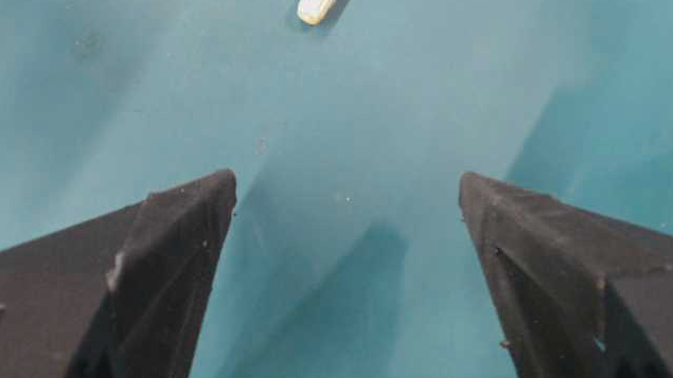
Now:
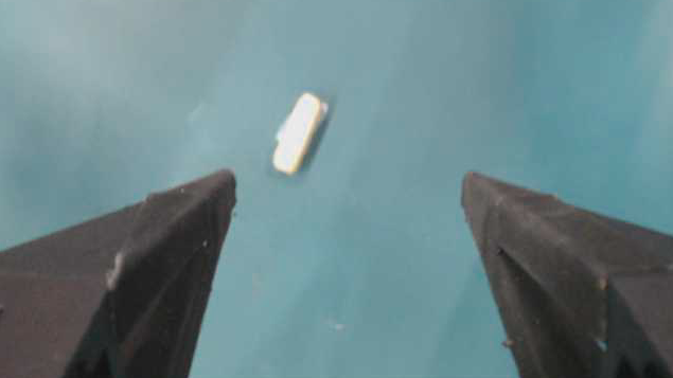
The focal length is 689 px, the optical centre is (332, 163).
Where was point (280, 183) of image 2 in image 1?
[302, 38]
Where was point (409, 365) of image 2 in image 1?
[426, 249]
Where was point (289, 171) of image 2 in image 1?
[314, 20]
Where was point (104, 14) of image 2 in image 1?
out of view
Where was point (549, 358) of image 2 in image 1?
on the gripper
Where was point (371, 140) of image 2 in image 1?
[404, 4]
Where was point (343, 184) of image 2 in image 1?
[370, 47]
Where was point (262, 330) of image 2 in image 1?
[265, 192]
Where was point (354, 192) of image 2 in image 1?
[381, 56]
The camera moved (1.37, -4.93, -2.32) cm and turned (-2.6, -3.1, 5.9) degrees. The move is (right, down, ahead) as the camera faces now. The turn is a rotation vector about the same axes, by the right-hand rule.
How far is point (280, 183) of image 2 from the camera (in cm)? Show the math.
In image 1: (302, 38)
Lens distortion: small
Corrected for the turn = (302, 38) rotated by (2.6, 3.1, -5.9) degrees = (325, 8)
Parallax in y = 8 - 183 = -175 px
Pixels from centre = 8 - 163 = -155 px
Depth = (focal length * move down - pixels from centre * move ahead) / parallax = (689 * (-4.93) - (-155) * (-2.32)) / (-175) = (-3396.77 - 359.6) / (-175) = -3756.37 / (-175) = 21.5 cm
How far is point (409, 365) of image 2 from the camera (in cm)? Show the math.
In image 1: (426, 249)
Lens distortion: small
Corrected for the turn = (426, 249) rotated by (2.6, 3.1, -5.9) degrees = (471, 206)
Parallax in y = 206 - 365 = -159 px
Pixels from centre = 206 - 163 = 43 px
Depth = (focal length * move down - pixels from centre * move ahead) / parallax = (689 * (-4.93) - 43 * (-2.32)) / (-159) = (-3396.77 - (-99.76)) / (-159) = -3297.01 / (-159) = 20.7 cm
